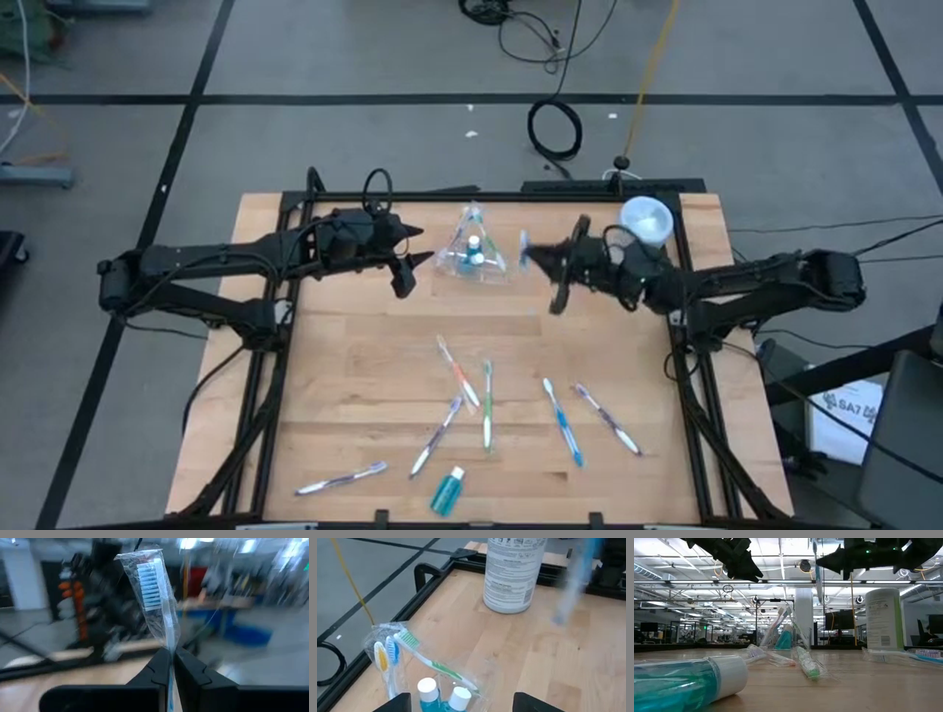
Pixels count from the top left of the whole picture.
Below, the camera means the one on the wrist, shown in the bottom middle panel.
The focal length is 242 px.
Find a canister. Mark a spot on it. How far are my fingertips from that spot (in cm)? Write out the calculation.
Where the fingertips would meet: pixel (461, 700), depth ~ 11.0 cm
Canister: pixel (515, 562), depth ~ 42.6 cm
Forward = object depth - fingertip depth = 42.6 - 11.0 = 31.6 cm
Right of the fingertips ~ 12.6 cm
Down from the fingertips ~ -18.8 cm
Straight-line distance = sqrt(forward**2 + right**2 + down**2) = sqrt(31.6**2 + 12.6**2 + (-18.8)**2) = 38.9 cm
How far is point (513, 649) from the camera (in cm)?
43.9
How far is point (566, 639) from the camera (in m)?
0.45
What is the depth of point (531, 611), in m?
0.51
